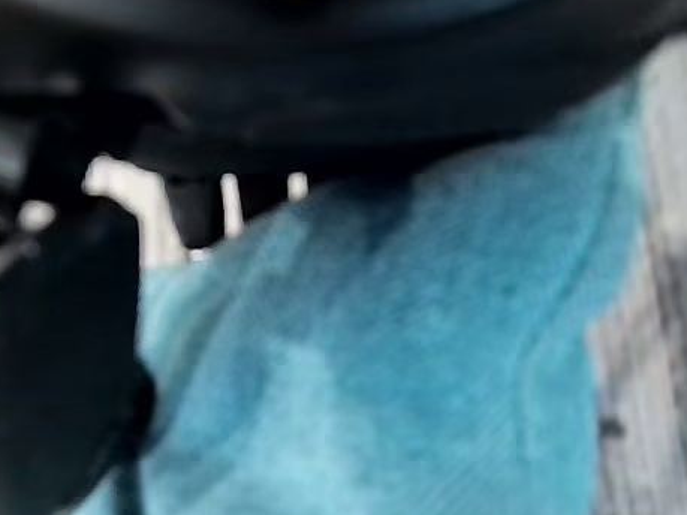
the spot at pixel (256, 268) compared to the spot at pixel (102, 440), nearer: spot at pixel (102, 440)
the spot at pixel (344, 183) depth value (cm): 10.4
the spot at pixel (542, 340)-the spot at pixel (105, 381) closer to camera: spot at pixel (105, 381)
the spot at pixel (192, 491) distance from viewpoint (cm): 10.4
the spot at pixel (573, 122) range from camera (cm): 10.5
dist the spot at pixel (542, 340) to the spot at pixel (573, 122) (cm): 5.0
